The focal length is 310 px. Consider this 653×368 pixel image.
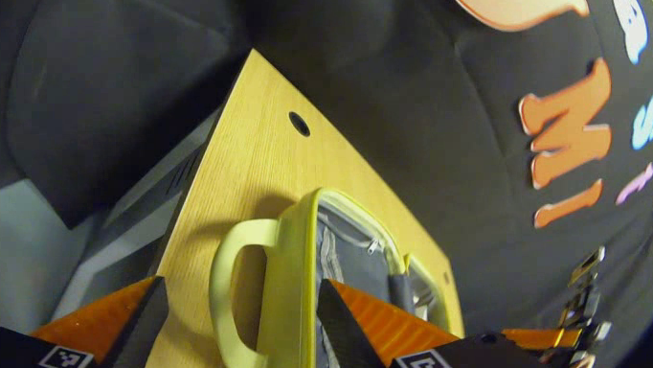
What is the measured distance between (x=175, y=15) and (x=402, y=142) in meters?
0.588

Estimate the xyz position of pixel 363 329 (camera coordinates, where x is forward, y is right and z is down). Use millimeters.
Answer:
(107, 18, 63)

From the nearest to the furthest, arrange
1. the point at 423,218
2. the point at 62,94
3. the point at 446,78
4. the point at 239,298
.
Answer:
the point at 239,298 → the point at 62,94 → the point at 446,78 → the point at 423,218

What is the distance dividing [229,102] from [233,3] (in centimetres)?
27.1

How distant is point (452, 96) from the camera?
0.606 meters

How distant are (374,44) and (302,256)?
487 mm

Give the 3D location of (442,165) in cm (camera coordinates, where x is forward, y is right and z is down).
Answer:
(75.1, 30.3, -4.8)

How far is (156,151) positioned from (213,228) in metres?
0.534

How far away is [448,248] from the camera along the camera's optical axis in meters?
1.033

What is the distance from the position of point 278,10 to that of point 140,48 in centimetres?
27.9

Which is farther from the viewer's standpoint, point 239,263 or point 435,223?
point 435,223

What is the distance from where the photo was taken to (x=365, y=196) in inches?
26.06

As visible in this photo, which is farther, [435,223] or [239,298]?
[435,223]

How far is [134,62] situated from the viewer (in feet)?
1.500

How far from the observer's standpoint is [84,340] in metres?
0.066

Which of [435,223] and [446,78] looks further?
[435,223]

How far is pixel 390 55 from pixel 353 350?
57.6 centimetres

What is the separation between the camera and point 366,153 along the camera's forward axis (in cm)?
79.8

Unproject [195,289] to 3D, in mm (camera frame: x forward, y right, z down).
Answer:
(195, -89, 89)

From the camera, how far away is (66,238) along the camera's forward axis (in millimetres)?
627

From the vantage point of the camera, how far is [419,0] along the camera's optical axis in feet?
1.439

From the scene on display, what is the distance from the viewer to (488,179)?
0.745m

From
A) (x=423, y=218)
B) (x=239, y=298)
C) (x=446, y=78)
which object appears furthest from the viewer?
(x=423, y=218)
